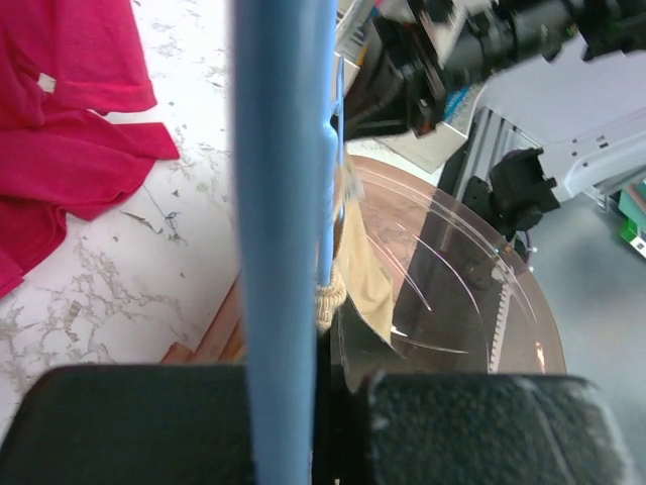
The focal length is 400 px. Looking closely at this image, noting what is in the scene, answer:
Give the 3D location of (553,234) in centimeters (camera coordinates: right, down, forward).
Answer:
(39.3, -1.5, 68.7)

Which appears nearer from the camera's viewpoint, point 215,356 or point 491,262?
point 215,356

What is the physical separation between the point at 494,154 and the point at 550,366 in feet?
1.45

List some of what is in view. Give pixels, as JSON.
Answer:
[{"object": "hanger", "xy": [273, 202]}]

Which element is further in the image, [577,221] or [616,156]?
[577,221]

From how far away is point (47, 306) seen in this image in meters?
0.36

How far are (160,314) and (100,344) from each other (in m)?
0.06

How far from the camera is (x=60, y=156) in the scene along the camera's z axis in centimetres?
40.4

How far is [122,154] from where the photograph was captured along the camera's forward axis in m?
0.45

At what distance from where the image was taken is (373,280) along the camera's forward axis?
40.6cm

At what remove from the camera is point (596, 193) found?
80.0 centimetres

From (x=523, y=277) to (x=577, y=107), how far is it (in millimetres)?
471

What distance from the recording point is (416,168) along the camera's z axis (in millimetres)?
635

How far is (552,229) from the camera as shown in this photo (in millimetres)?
693

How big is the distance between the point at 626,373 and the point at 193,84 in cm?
77.5

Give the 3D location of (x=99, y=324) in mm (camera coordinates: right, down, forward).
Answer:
(-219, 77, 375)

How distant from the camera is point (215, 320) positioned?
1.032 ft
